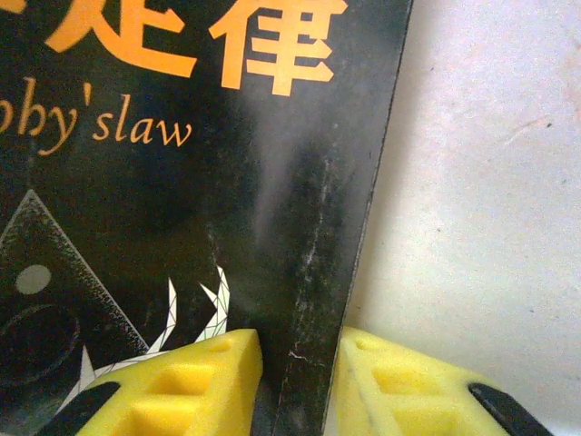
> how far do my fingers have to go to hit the top dark book, each way
2.5 cm left, 5.0 cm up, 1.4 cm forward.
